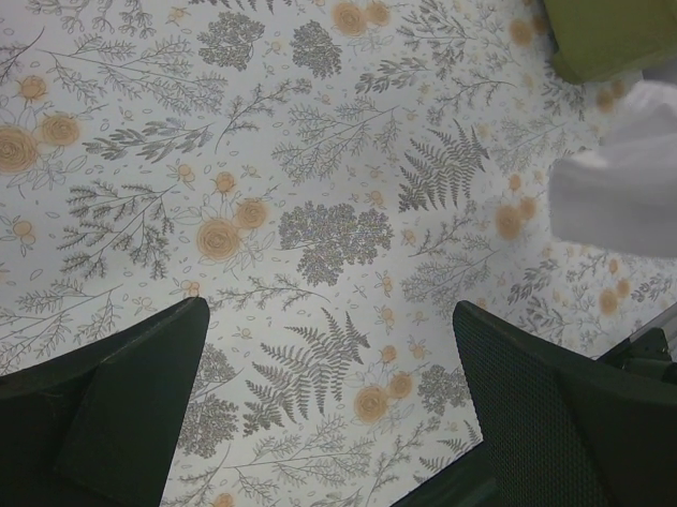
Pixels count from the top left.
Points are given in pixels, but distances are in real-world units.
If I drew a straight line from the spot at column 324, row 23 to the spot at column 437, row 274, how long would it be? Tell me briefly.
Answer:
Just about 0.309 metres.
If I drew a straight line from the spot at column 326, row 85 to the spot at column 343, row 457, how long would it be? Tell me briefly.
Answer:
Just about 0.396 metres.
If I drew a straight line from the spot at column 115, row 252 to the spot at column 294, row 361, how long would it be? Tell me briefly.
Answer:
Just about 0.196 metres.
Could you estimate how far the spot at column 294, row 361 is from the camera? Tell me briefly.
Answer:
Around 0.422 metres.
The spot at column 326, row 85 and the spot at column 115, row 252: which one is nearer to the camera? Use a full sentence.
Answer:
The spot at column 115, row 252 is closer to the camera.
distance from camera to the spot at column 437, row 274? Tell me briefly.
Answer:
The spot at column 437, row 274 sits about 0.498 metres away.
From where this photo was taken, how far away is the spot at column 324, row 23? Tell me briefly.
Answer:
Its depth is about 0.458 metres.
